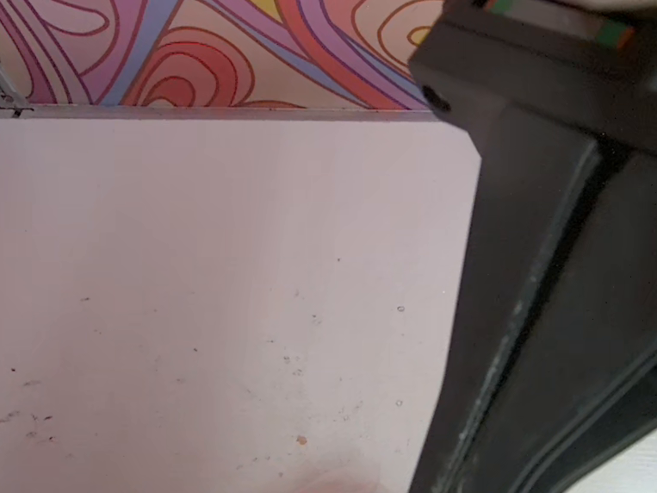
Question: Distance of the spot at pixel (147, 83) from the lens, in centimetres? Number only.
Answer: 70.3

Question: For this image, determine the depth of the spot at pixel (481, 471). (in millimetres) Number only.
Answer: 90

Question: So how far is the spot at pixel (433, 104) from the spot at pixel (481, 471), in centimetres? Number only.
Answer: 7.1

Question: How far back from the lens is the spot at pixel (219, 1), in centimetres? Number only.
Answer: 60.2

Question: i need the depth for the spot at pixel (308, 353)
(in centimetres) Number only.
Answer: 47.3

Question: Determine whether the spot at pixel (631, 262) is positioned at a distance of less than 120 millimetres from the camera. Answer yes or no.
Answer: Yes

